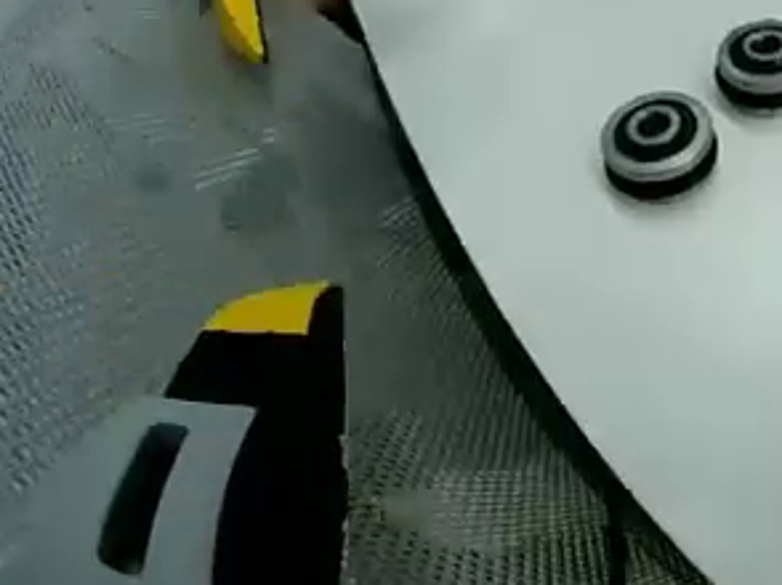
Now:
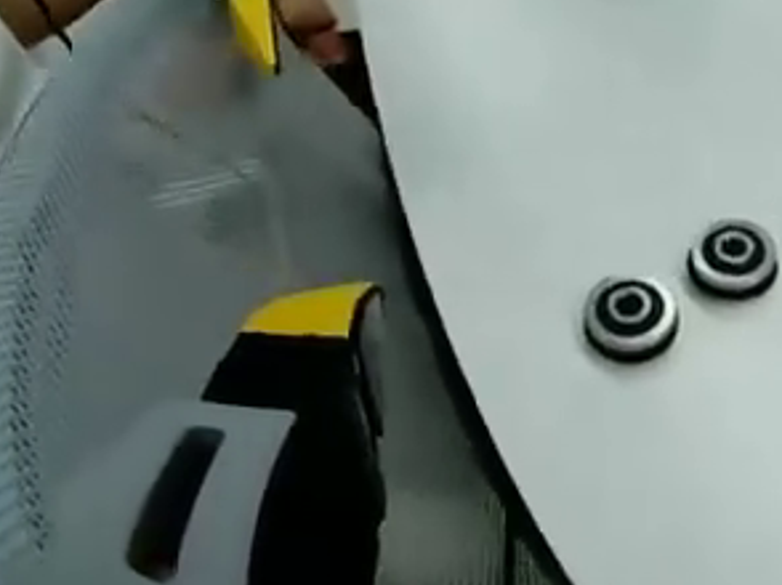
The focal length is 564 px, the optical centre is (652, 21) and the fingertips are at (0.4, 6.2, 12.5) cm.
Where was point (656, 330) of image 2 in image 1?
[688, 152]
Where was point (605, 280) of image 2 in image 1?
[623, 106]
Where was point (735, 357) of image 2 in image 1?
out of view
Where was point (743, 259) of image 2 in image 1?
[780, 55]
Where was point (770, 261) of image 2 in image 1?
out of view
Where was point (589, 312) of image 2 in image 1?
[607, 141]
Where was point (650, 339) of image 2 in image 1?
[681, 162]
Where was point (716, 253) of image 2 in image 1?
[748, 55]
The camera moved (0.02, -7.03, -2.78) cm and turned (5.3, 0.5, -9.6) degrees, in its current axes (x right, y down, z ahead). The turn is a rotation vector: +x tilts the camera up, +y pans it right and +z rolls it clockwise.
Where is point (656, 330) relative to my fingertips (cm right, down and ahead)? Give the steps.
Same point in image 1: (688, 152)
Lens distortion: too large to triangulate
Estimated depth ~ 21.9 cm
Right of the camera ~ 0.2 cm
Down from the camera ~ 13.5 cm
From the fingertips = (right, down, depth) - fingertips = (0.2, 13.5, 21.9) - (0.4, 6.2, 12.5) = (-0.2, 7.3, 9.4) cm
If I closed now, would that point be between the fingertips? no
